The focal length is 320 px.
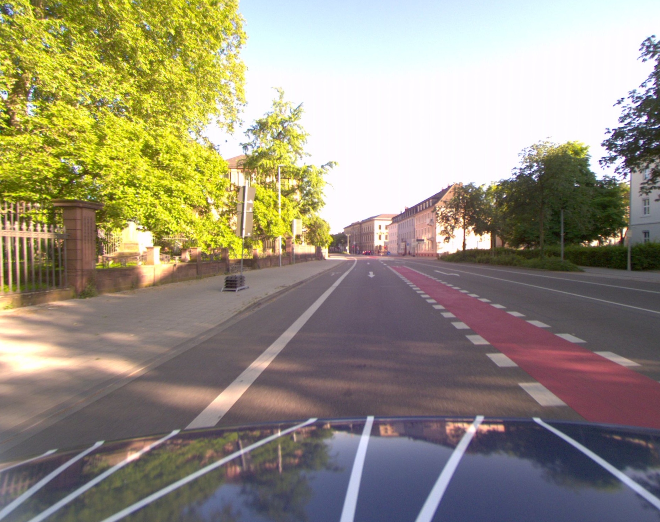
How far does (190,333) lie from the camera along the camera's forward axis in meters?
7.18

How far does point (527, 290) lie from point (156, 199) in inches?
539

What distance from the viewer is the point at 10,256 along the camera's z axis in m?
10.4

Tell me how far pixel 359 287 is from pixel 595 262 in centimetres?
2258

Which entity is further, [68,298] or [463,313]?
[68,298]

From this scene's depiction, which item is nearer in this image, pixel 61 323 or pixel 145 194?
pixel 61 323

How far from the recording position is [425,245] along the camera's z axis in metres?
70.4

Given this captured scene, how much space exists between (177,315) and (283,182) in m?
41.7

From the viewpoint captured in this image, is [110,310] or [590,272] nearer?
[110,310]

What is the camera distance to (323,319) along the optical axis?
26.1ft

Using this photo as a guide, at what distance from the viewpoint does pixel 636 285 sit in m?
12.4

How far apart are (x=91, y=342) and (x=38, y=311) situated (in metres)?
3.67

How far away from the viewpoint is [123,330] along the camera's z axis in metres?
7.33

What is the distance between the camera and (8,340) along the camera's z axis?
21.4 feet

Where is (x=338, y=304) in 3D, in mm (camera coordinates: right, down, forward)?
(352, 1318, 10039)

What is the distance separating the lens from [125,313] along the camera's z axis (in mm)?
8697

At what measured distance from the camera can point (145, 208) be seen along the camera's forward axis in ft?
36.8

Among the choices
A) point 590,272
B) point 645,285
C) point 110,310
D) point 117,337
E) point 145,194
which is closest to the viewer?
point 117,337

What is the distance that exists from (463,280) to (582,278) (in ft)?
21.8

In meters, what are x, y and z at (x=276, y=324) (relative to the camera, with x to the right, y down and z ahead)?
(-1.15, 1.45, 7.72)

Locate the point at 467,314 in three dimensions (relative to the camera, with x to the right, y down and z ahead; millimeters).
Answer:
(3366, 1303, 7463)

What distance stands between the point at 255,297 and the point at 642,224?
48844mm

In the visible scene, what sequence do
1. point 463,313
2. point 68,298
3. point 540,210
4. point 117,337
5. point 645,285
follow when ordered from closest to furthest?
point 117,337 → point 463,313 → point 68,298 → point 645,285 → point 540,210
